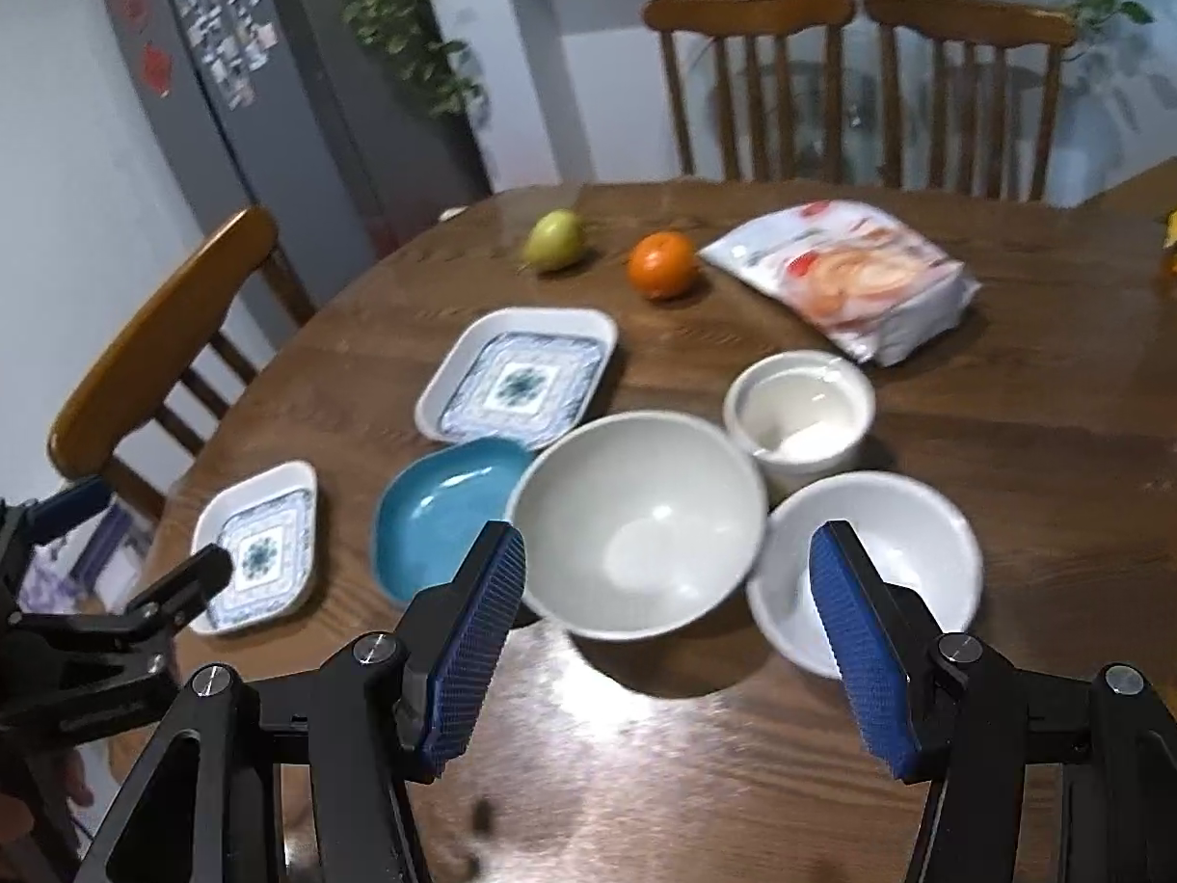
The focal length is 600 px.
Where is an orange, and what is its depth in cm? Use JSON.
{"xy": [661, 269], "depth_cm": 49.7}
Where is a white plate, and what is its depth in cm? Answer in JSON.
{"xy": [280, 586], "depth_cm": 35.7}
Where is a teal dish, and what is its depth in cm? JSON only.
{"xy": [431, 512], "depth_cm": 39.1}
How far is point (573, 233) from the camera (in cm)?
56.2
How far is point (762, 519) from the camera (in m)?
0.29
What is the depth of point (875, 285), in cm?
40.6
